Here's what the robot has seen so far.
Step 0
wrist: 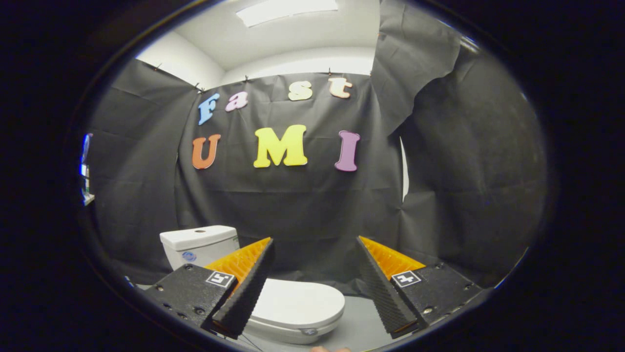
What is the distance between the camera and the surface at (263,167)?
35.7 inches.

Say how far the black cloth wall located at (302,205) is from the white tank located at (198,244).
24.6 inches.

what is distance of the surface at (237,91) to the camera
37.6 inches.

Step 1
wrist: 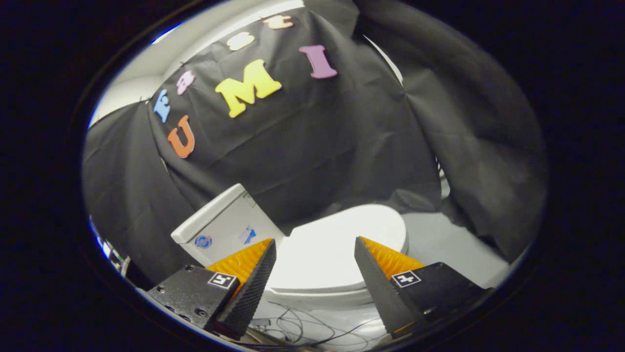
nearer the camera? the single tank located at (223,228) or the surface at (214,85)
The single tank located at (223,228).

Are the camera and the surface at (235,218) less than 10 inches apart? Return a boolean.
False

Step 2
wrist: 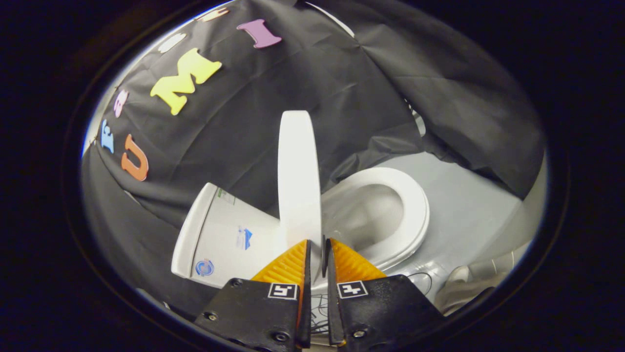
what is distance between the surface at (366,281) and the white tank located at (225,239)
16.1 inches.

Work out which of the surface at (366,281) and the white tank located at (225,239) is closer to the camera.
The surface at (366,281).

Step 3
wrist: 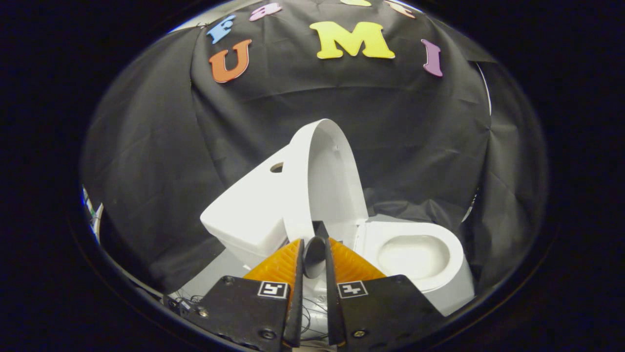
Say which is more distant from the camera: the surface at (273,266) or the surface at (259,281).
The surface at (273,266).

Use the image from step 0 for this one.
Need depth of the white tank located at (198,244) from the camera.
14.6 inches.

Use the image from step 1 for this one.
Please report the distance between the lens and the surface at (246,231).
19.3 inches.

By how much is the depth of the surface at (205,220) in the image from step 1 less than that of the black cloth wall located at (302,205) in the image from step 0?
21.2 inches.

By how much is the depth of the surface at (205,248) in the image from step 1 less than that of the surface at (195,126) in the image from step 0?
24.8 inches.

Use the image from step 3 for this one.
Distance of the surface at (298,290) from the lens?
2.5 inches.

